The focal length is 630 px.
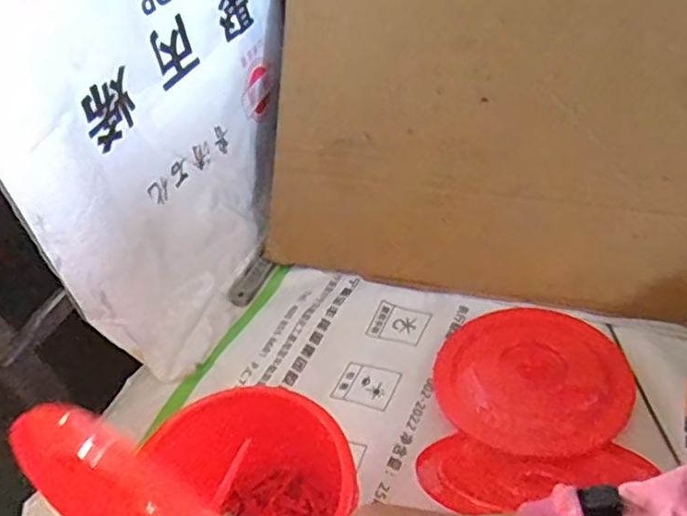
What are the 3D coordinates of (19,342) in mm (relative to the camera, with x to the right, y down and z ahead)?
(-368, 97, 753)

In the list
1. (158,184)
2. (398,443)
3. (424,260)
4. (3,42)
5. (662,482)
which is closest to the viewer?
(662,482)

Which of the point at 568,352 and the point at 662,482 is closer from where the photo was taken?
the point at 662,482

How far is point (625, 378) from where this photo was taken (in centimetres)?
78.7

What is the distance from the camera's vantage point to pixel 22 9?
0.63 meters

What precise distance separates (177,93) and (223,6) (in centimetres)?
15.6

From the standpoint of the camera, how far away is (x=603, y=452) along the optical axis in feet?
2.25

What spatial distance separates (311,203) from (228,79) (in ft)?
0.73

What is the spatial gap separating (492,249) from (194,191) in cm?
44.9

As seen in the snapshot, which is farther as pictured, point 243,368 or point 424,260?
point 424,260

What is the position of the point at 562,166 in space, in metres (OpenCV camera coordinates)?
(0.310, -0.130, 0.872)

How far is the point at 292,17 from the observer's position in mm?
993

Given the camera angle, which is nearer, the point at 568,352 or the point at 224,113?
the point at 568,352

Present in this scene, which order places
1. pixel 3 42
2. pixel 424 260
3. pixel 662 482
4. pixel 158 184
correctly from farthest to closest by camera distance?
pixel 424 260 > pixel 158 184 > pixel 3 42 > pixel 662 482

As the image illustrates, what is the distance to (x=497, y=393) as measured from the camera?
79.0cm

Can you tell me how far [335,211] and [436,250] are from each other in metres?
0.17

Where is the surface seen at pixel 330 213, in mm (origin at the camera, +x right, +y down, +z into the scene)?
(-19, -70, 1009)

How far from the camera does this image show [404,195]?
3.152 ft

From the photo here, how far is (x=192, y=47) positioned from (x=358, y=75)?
0.25 metres

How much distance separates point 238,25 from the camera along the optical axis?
95.3cm

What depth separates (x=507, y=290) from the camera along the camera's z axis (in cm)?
95.1

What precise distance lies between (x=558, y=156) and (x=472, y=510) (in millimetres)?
516

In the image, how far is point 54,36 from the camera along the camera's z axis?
66.4cm
